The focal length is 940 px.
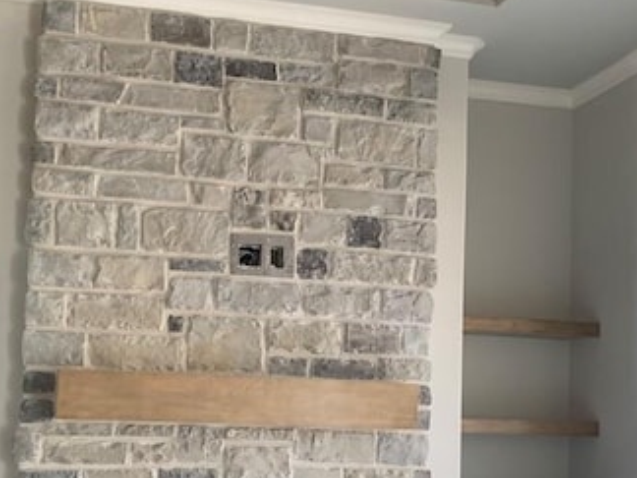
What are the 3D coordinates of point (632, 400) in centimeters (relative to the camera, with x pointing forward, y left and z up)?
(404, -136, -70)

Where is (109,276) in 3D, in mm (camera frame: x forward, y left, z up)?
(3503, 784, -142)

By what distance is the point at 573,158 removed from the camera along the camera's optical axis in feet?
15.5

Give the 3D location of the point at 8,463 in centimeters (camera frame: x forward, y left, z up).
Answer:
(339, 115, -83)

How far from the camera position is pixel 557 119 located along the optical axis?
473cm

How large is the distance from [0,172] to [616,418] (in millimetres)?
2795

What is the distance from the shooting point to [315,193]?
149 inches

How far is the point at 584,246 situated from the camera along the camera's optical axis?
4536 millimetres

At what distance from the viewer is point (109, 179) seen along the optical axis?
11.7 feet

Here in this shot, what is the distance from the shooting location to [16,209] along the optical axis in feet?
11.7

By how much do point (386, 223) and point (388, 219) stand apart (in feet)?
0.06

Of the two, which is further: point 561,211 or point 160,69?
point 561,211

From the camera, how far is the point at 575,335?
14.2ft

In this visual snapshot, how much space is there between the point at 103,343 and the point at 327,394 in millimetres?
861

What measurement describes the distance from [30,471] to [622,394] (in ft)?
8.28

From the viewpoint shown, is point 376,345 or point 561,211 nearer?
point 376,345

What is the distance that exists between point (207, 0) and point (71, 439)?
1.75 metres

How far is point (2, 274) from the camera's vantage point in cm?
352

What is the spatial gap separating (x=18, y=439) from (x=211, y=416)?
71cm

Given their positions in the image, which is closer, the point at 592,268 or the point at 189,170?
the point at 189,170

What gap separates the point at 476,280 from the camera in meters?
4.53
